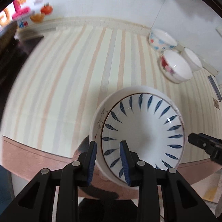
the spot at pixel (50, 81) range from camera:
23.3 centimeters.
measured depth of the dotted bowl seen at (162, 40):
27.6 centimeters.
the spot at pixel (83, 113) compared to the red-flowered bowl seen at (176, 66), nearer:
The spot at pixel (83, 113).
